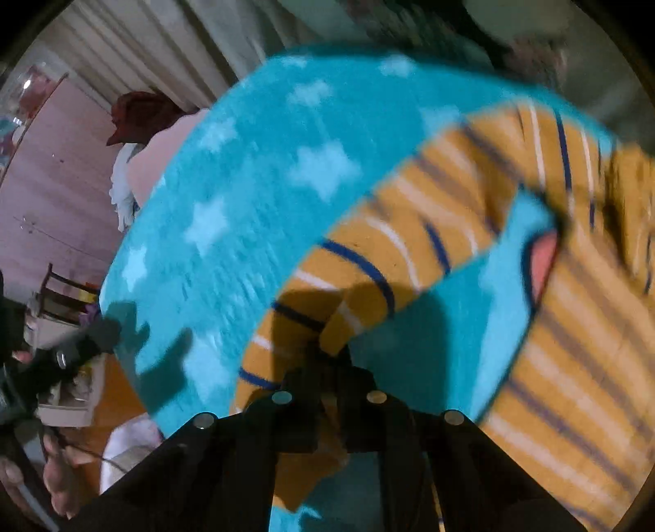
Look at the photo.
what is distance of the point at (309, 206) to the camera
About 158 mm
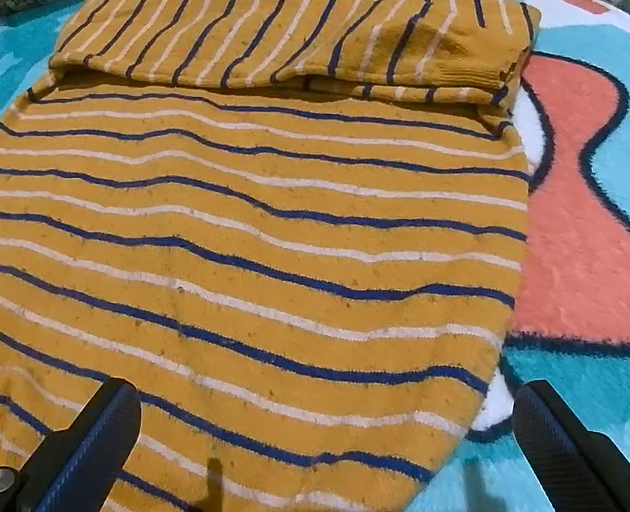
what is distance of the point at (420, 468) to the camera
About 153 mm
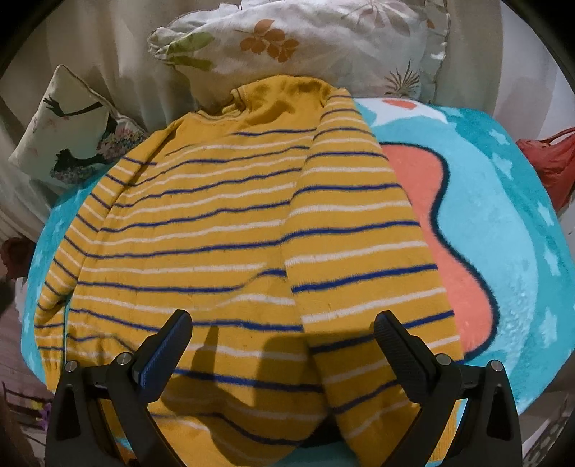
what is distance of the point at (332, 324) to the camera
About 139 mm
